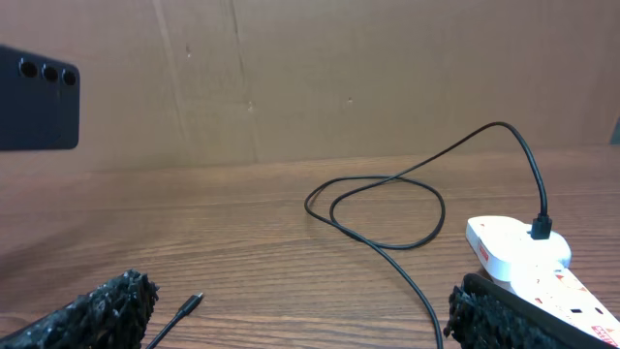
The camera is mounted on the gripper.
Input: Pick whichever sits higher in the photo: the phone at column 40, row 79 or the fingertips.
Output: the phone at column 40, row 79
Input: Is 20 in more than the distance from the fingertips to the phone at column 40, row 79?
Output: yes
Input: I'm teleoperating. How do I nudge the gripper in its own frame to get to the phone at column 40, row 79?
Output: left 8.3 in, up 1.5 in, forward 7.0 in
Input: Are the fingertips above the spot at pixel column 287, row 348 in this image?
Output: yes
